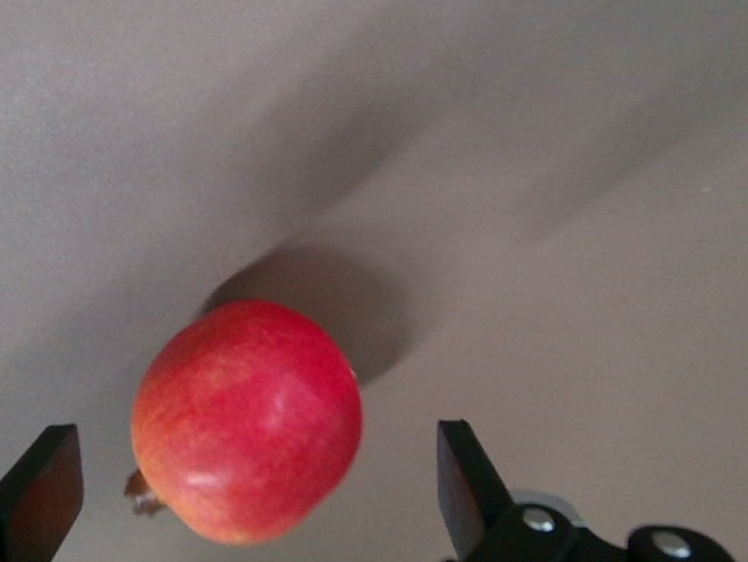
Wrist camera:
Is the apple more than 42mm in width?
Answer:
Yes.
From the camera, how far is the apple? Roughly is fine.
Answer:
178mm.
